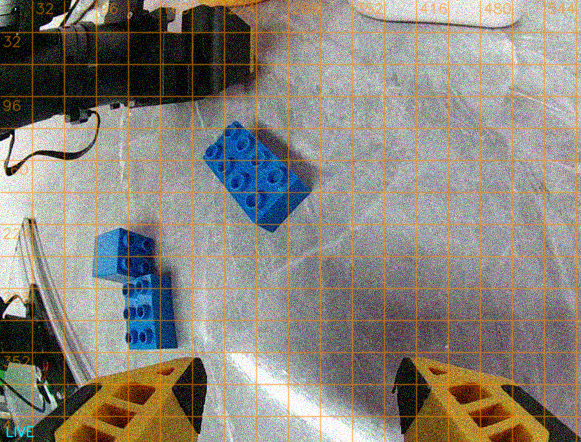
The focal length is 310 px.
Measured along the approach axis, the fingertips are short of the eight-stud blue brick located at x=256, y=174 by 0.096 m.
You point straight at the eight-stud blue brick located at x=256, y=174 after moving 0.024 m left and 0.034 m up.
